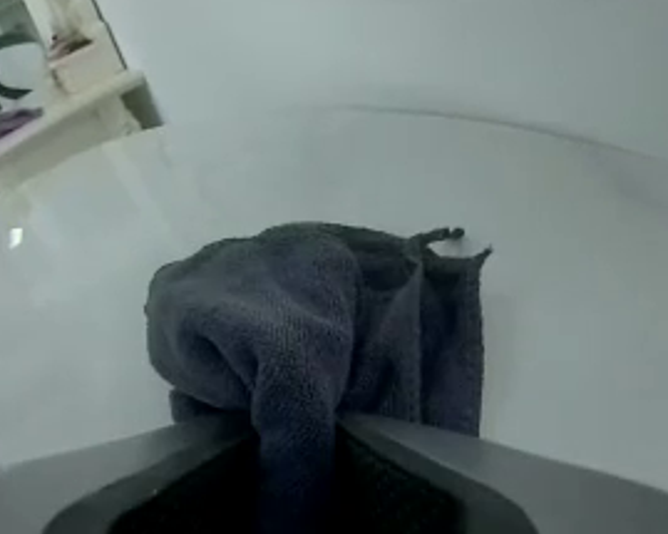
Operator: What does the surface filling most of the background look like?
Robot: It is a smooth, pale, slightly shiny surface with a curved edge.
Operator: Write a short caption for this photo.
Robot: A gripper holds a crumpled dark grey-blue cloth against a smooth white surface.
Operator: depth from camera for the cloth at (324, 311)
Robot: Its depth is about 103 millimetres.
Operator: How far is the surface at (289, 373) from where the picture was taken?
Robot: Looks like 92 millimetres.
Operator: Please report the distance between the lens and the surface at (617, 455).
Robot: Close to 89 millimetres.
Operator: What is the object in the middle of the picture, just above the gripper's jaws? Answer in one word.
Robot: Cloth
